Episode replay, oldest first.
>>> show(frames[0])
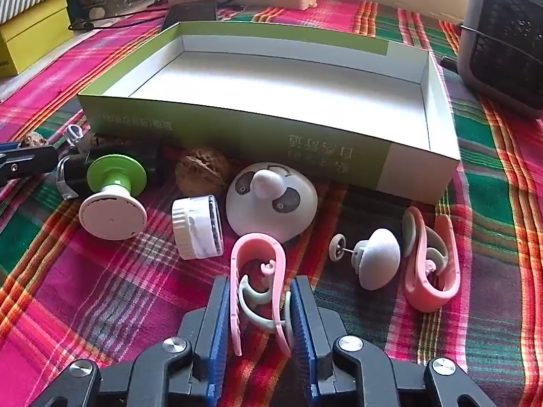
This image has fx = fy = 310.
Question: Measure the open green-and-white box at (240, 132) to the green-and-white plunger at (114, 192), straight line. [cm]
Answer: 7.2

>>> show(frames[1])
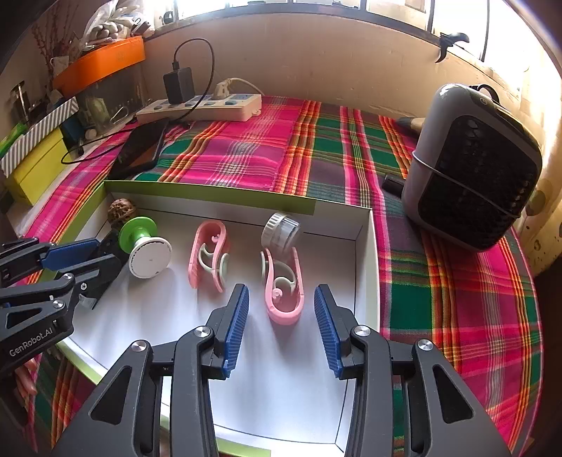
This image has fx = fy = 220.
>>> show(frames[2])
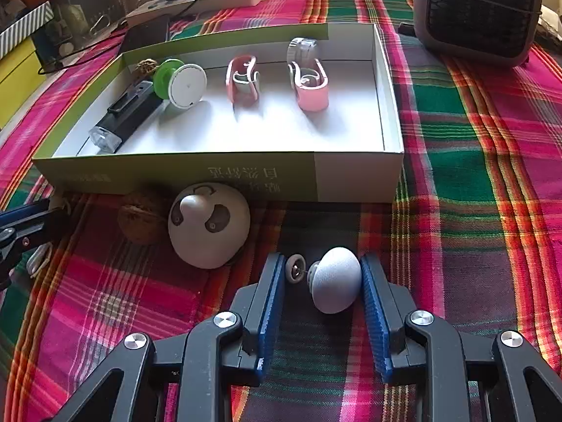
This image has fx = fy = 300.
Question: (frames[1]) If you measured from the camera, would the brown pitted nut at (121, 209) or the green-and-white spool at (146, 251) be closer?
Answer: green-and-white spool

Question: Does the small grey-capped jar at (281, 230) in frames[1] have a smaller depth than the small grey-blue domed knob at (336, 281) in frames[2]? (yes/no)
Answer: no

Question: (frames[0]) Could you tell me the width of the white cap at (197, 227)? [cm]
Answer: 2.0

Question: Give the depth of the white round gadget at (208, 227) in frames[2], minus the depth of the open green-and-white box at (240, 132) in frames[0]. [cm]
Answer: -3.8

